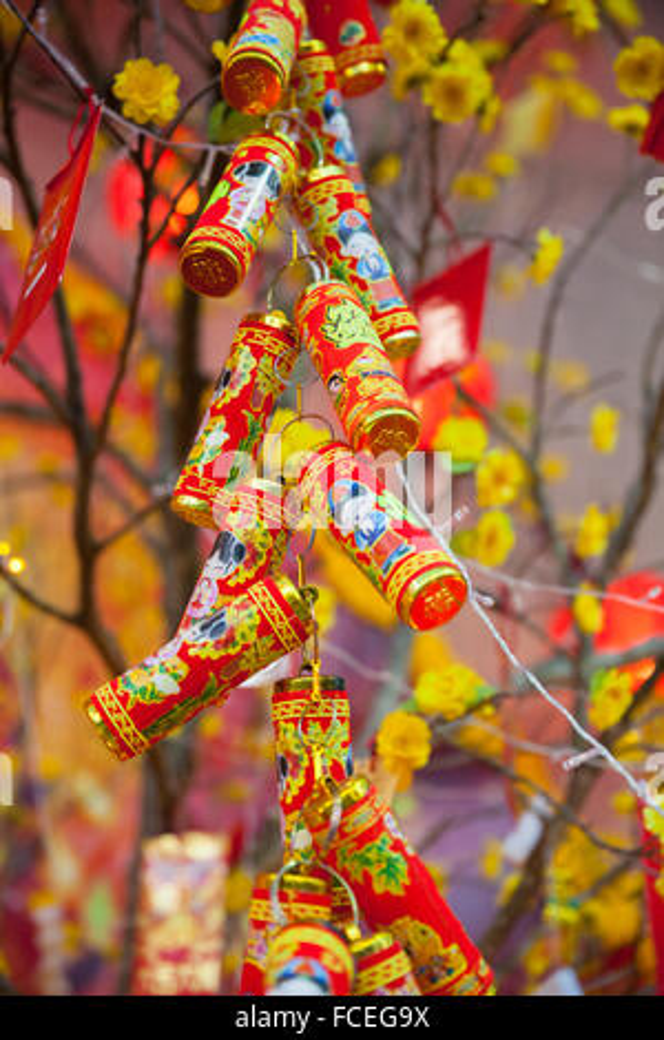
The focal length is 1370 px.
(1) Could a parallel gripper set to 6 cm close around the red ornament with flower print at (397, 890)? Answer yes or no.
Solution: yes
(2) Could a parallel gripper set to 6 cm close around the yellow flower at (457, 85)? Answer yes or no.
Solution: yes
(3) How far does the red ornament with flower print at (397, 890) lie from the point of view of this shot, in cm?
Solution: 49.9 cm
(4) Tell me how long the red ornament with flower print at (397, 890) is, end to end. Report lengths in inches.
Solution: 3.5 in
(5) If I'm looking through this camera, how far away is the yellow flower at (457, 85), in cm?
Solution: 69.4 cm
